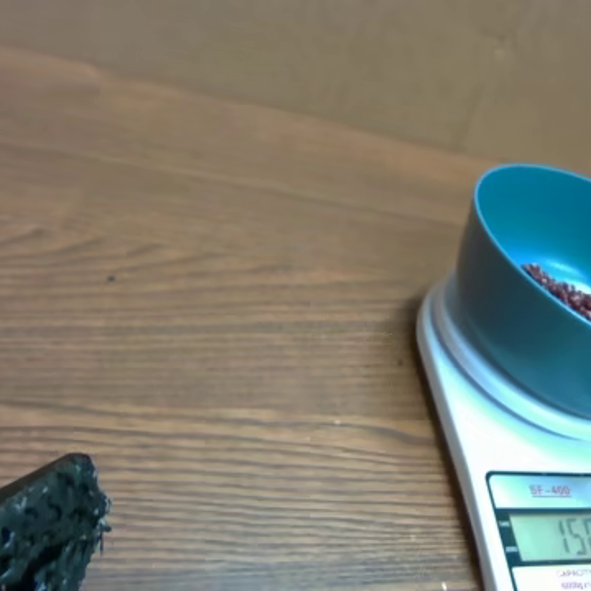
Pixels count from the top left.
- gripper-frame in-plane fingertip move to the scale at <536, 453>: 8.6 centimeters right, 11.3 centimeters down
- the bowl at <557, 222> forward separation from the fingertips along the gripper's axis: 26.7 centimeters
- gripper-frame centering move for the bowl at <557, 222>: 12.7 centimeters right, 3.8 centimeters down
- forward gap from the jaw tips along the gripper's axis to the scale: 13.3 centimeters
